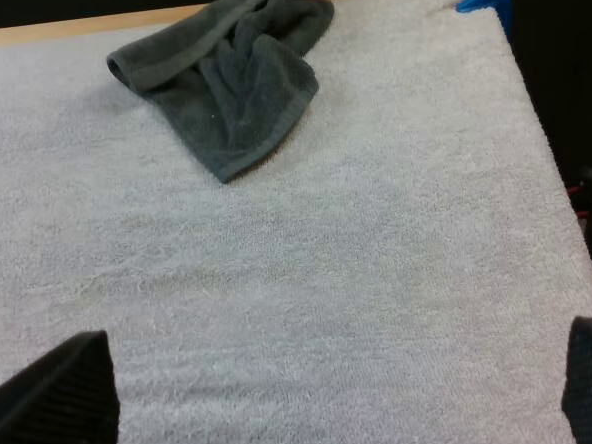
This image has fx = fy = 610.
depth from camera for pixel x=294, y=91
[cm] 53.9
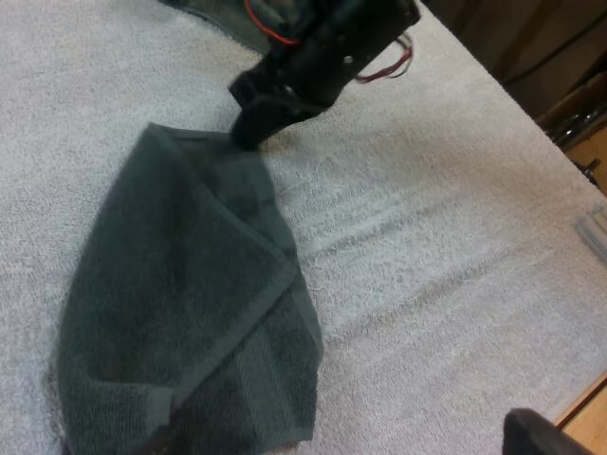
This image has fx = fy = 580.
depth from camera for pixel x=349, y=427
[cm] 41.0
